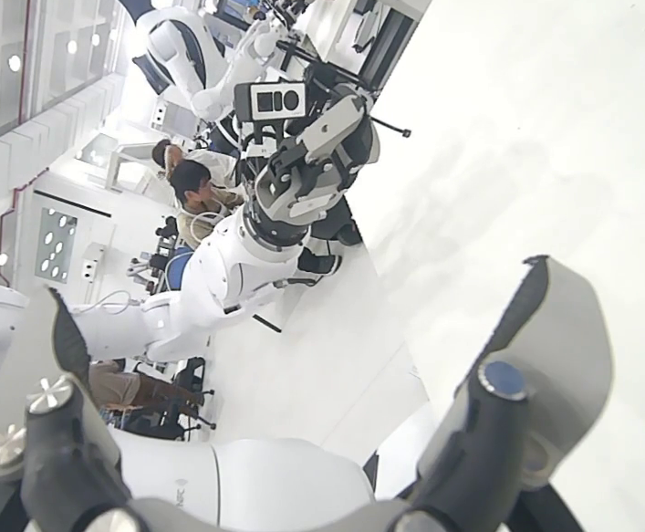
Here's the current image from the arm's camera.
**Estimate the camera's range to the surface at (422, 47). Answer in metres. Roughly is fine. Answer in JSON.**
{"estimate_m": 0.55}

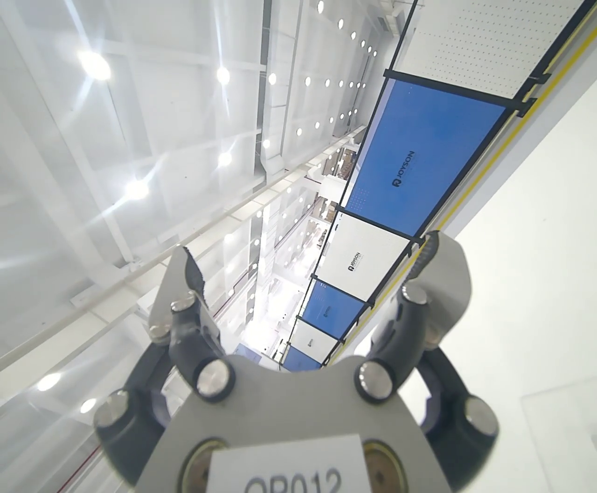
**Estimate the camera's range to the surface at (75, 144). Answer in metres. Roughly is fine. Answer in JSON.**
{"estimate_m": 2.83}

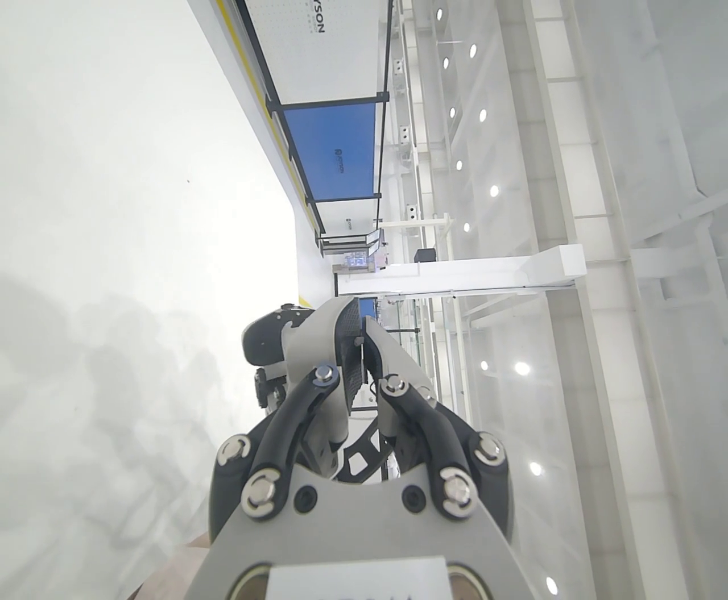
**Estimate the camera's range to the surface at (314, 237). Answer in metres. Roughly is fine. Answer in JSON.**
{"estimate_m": 3.51}

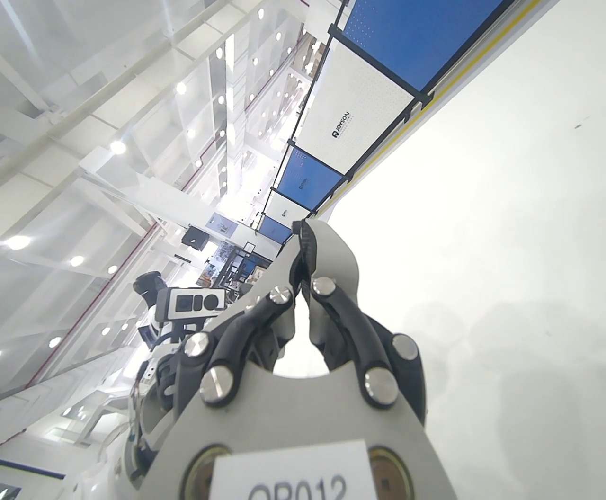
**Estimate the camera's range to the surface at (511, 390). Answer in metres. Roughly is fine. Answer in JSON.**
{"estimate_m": 0.12}

